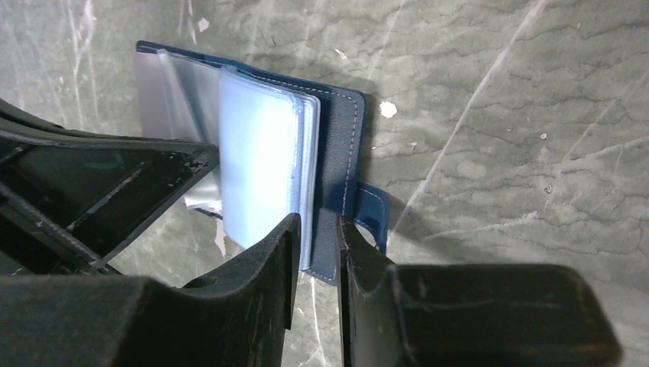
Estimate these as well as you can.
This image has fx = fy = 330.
Prompt: Between the point at x=108, y=338 and the point at x=507, y=134, what's closest to the camera?
Response: The point at x=108, y=338 is closer.

Prompt: How far from the camera would you say the point at x=200, y=244 is?
Response: It's roughly 9.9 inches from the lens.

Prompt: Estimate the camera's range to the point at x=11, y=166.
Response: 5.8 inches, roughly.

Prompt: Which is farther away in this picture, the point at x=153, y=160 or the point at x=63, y=145?
Response: The point at x=153, y=160 is the more distant one.

Prompt: How far does the camera sit from the point at x=572, y=246?
Response: It's 4.5 inches away.

